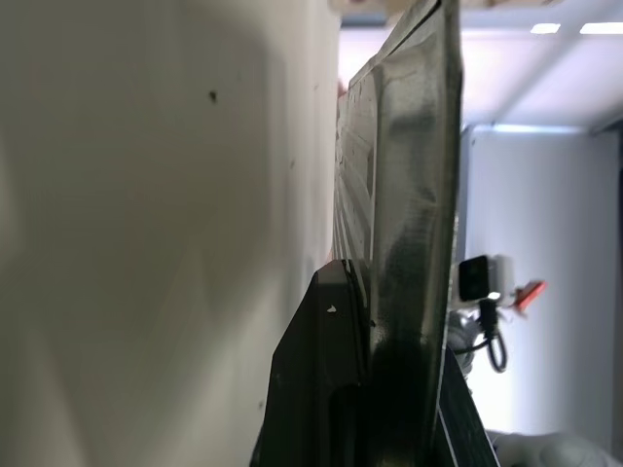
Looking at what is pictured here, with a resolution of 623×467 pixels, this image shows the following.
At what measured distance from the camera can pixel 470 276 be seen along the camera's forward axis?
362 mm

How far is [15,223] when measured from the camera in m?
0.067

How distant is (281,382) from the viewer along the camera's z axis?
2.51 inches

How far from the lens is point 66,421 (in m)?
0.081
